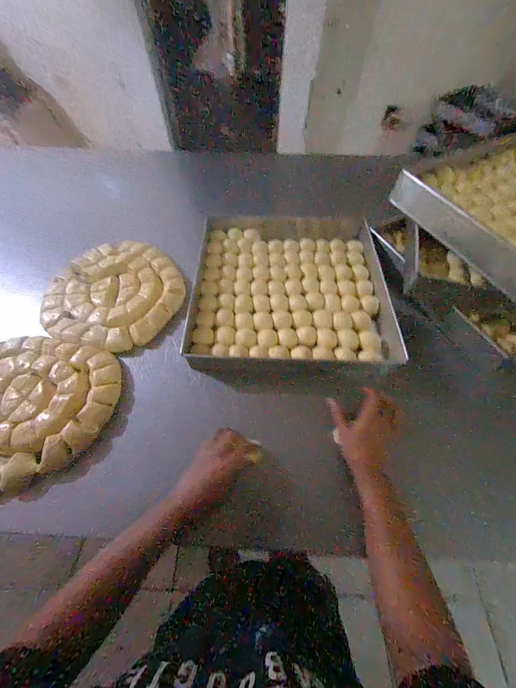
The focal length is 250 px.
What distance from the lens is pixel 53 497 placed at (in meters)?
0.385

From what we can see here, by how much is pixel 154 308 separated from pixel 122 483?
34.0 cm

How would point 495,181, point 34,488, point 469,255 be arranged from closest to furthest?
point 34,488, point 469,255, point 495,181

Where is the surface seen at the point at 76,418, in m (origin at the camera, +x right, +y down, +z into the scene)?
(-0.314, 0.128, 0.426)

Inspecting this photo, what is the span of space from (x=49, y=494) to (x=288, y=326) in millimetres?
496

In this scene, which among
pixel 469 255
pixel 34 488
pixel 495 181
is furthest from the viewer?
pixel 495 181

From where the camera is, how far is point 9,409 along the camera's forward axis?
1.416 feet

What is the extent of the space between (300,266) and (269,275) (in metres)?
0.082

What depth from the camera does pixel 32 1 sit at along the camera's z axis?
1.573 feet

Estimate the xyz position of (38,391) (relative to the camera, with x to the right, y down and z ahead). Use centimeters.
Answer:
(-39.5, 8.5, 44.4)

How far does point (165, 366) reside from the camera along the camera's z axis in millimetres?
504

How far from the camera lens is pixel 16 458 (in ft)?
1.295

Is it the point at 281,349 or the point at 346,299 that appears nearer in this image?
the point at 281,349

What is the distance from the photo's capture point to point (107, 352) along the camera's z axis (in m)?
0.489

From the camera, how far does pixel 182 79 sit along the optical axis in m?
0.566

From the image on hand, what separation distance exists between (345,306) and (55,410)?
1.940 ft

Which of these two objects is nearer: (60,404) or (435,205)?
(60,404)

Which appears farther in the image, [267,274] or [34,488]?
[267,274]

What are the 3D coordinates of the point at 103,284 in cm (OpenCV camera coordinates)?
(-36.0, -14.0, 57.6)

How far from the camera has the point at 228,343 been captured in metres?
0.498

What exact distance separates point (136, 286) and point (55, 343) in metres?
0.197

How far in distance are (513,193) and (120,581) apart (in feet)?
3.154

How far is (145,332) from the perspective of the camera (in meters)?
0.523
